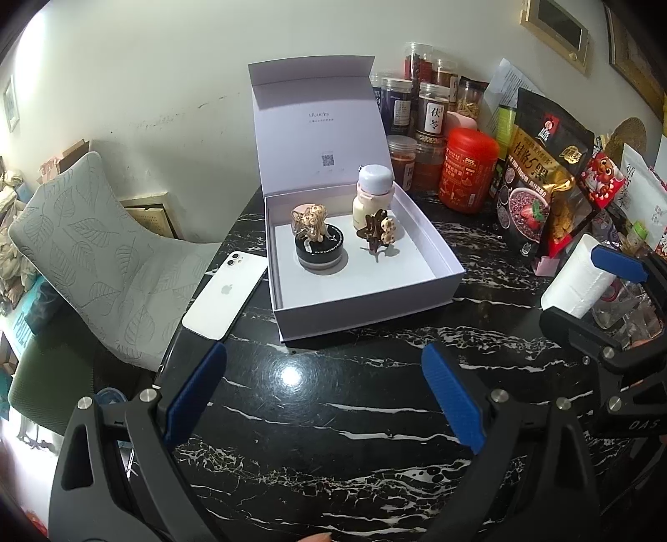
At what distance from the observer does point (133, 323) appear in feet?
1.933

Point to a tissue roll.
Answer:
[577,282]

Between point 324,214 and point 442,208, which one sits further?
point 442,208

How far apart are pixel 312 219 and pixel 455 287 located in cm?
19.8

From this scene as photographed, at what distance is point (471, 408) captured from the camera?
2.54 inches

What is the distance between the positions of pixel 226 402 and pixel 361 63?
0.561 meters

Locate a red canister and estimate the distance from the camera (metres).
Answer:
[469,171], 0.382 metres

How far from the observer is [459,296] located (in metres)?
0.318

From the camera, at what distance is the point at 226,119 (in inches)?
22.35

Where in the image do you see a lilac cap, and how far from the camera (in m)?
(375, 179), 0.338 m

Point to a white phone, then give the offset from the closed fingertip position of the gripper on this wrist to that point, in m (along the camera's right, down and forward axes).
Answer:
(225,296), offset (-0.133, 0.004, 0.192)

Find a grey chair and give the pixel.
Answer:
(84, 250)

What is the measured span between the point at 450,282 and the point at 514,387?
0.158 m

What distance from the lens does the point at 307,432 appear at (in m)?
0.213

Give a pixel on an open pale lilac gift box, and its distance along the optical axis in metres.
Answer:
(434,246), 0.331 metres

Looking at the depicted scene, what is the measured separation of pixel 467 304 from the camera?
308 millimetres

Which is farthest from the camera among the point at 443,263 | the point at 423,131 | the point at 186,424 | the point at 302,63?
the point at 423,131

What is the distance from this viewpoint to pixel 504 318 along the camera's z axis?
28.7 cm

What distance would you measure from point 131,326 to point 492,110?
1103 millimetres

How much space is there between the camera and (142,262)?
713 millimetres

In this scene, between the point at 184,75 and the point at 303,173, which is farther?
the point at 184,75

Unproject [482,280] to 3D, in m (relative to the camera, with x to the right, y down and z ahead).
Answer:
(0.235, 0.020, 0.334)

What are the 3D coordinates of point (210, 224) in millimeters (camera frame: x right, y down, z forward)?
(-413, -152, 844)
